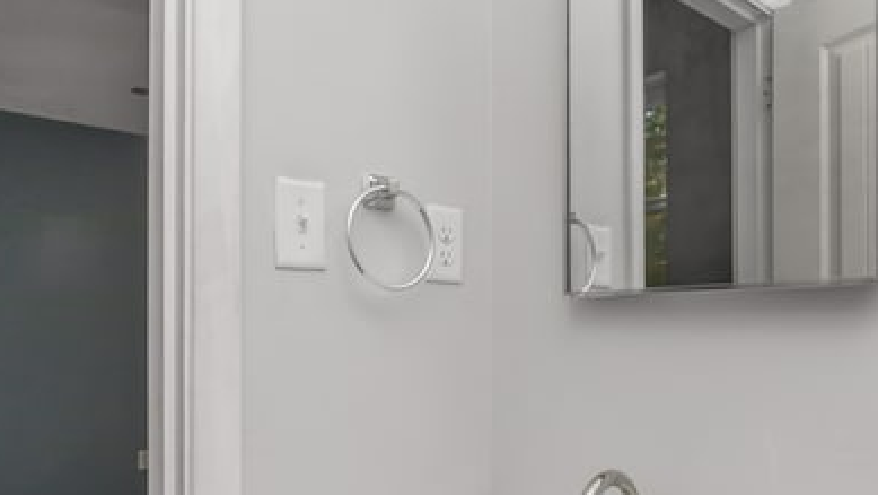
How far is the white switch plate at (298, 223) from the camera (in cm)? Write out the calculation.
Opposite edges: (301, 179), (301, 270)
Physical size ~ 12.1 cm
Apparent size = 270 - 179 = 91 px
Focal length ~ 730 px
Depth = focal length * physical size / apparent size = 730 * 12.1 / 91 = 97.1 cm
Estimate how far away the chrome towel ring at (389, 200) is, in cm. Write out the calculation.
Opposite edges: (390, 178), (390, 292)
Physical size ~ 16.3 cm
Apparent size = 292 - 178 = 114 px
Depth = focal length * physical size / apparent size = 730 * 16.3 / 114 = 104.4 cm
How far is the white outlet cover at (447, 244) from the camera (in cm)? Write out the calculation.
Opposite edges: (445, 205), (445, 284)
Physical size ~ 12.3 cm
Apparent size = 284 - 205 = 79 px
Depth = focal length * physical size / apparent size = 730 * 12.3 / 79 = 113.7 cm
